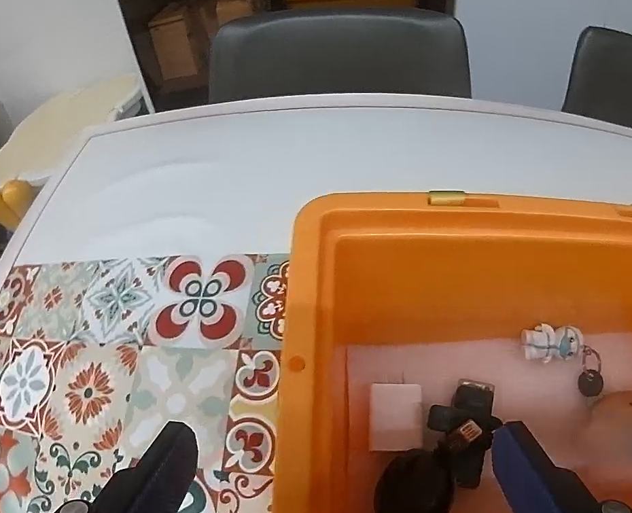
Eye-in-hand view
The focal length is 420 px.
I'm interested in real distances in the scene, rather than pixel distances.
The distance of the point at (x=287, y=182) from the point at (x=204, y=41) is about 36.9 in.
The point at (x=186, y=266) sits 15.6 in from the camera.
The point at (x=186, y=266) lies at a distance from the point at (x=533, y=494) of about 14.5 in.
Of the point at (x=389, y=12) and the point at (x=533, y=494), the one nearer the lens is the point at (x=533, y=494).
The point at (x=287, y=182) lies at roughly 18.0 in from the camera.
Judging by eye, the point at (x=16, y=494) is 10.1 in from the camera.
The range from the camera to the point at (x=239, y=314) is 13.9 in.
